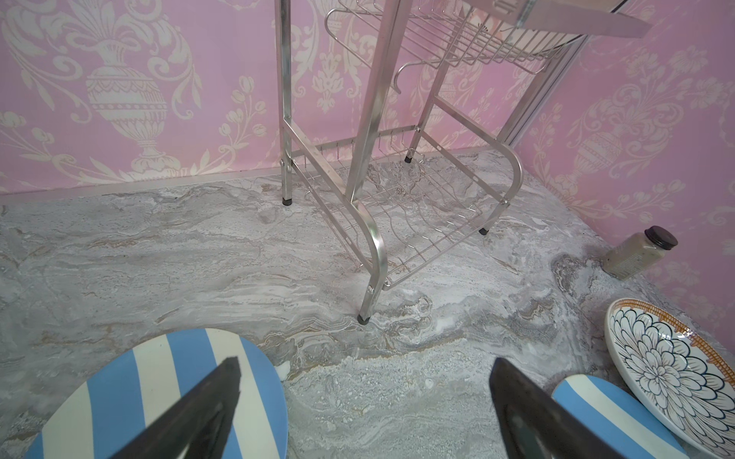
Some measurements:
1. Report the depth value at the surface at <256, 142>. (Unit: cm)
47.1
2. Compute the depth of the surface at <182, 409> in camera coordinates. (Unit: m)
0.068
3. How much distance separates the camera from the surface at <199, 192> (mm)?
421
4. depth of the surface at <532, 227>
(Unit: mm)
564
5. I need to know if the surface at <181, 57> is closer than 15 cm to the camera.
No.
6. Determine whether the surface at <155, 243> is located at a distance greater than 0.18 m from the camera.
Yes.
